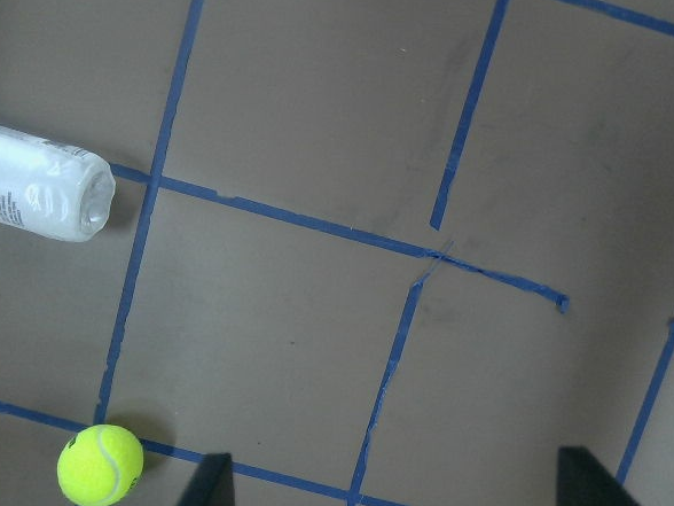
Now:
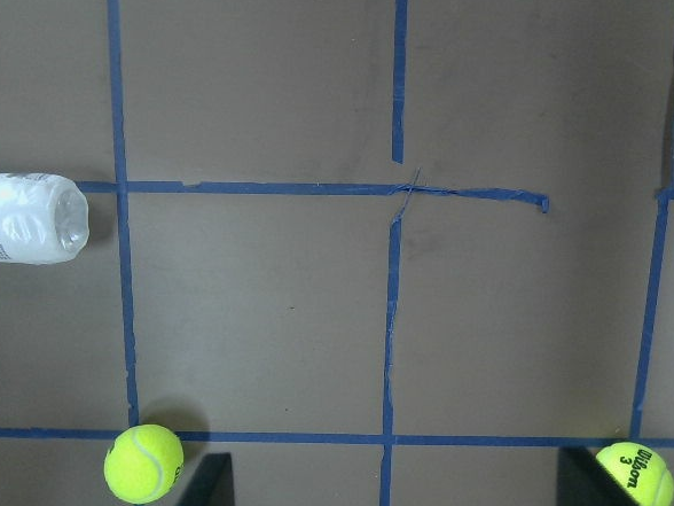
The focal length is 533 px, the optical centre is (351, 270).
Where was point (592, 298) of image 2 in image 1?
[585, 406]
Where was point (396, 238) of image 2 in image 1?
[413, 300]
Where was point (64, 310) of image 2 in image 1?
[59, 287]
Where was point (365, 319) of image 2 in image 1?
[361, 372]
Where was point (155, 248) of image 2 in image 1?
[171, 249]
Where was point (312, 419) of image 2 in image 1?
[282, 459]
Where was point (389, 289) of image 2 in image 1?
[393, 349]
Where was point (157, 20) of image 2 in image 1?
[236, 28]
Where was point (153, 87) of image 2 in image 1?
[213, 92]
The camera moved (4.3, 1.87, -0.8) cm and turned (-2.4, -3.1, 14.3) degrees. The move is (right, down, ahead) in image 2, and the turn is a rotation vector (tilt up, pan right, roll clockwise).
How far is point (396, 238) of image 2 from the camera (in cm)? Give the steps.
Same point in image 1: (413, 300)
Lens distortion: small
Corrected for the turn = (413, 300) rotated by (2.4, 3.1, -14.3) degrees = (445, 258)
Parallax in x = 445 - 396 = 49 px
Pixels from centre = 445 - 351 = 94 px
Depth = (focal length × move right - pixels from centre × move ahead) / parallax = (533 × 4.3 - 94 × (-0.8)) / 49 = (2291.9 - (-75.2)) / 49 = 2367.1 / 49 = 48.3 cm
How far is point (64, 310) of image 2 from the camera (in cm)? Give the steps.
Same point in image 1: (59, 287)
Lens distortion: small
Corrected for the turn = (59, 287) rotated by (2.4, 3.1, -14.3) degrees = (106, 331)
Parallax in x = 106 - 64 = 42 px
Pixels from centre = 106 - 351 = -245 px
Depth = (focal length × move right - pixels from centre × move ahead) / parallax = (533 × 4.3 - (-245) × (-0.8)) / 42 = (2291.9 - 196) / 42 = 2095.9 / 42 = 49.9 cm
